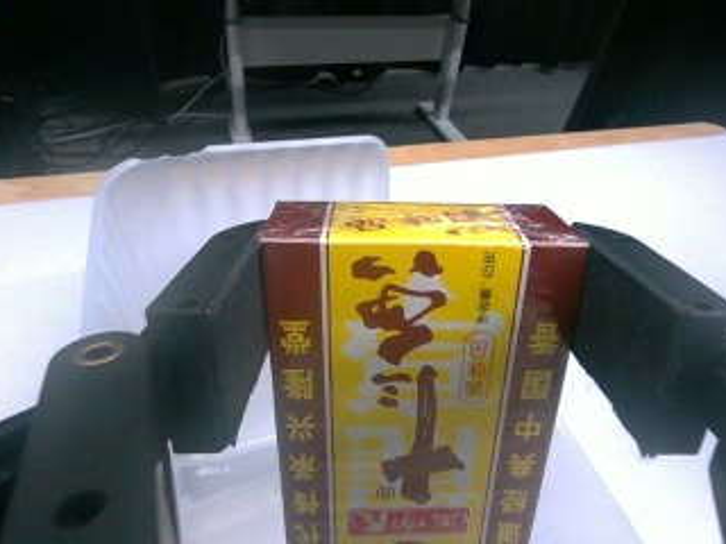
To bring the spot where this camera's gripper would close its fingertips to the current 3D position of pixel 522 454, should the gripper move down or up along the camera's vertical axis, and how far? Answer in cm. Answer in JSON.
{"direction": "down", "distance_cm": 3.2}

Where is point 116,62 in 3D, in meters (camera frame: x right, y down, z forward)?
(-0.727, -0.622, 1.485)

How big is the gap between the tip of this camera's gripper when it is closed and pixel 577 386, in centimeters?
18.1

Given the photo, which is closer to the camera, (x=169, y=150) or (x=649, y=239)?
(x=649, y=239)

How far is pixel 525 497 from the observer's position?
111 millimetres

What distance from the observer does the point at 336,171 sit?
0.240 metres

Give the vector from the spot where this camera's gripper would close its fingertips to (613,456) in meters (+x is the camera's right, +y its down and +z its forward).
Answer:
(0.104, 0.080, 0.114)

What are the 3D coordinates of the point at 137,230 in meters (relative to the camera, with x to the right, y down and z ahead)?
(-0.095, -0.018, 0.212)

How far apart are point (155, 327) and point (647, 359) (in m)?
0.074

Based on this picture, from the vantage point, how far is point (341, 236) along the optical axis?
90mm

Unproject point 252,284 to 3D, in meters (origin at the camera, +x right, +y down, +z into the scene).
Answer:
(-0.019, 0.002, 0.087)

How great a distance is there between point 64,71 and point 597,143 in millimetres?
1695

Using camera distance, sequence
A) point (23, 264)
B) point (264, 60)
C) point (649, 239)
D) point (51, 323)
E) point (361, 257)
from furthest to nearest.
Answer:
point (264, 60)
point (649, 239)
point (23, 264)
point (51, 323)
point (361, 257)

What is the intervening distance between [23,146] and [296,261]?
1.642 m

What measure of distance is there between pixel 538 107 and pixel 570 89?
1.071 ft

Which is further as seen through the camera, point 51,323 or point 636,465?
point 51,323

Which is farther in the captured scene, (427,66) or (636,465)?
(427,66)

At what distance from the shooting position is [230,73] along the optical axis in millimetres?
1483

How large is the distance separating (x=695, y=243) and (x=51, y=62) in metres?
1.855

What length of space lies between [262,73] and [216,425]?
78.25 inches

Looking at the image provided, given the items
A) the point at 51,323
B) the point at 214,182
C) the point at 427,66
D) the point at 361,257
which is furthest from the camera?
the point at 427,66

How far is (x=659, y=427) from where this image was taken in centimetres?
7.3

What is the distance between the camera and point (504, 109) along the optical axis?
193.6 cm

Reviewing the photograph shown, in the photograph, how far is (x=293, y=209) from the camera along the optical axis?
105mm

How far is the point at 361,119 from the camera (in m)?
1.813

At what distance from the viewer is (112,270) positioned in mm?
177

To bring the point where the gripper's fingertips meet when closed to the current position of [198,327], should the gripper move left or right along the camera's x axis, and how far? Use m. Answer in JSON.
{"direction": "left", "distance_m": 0.038}
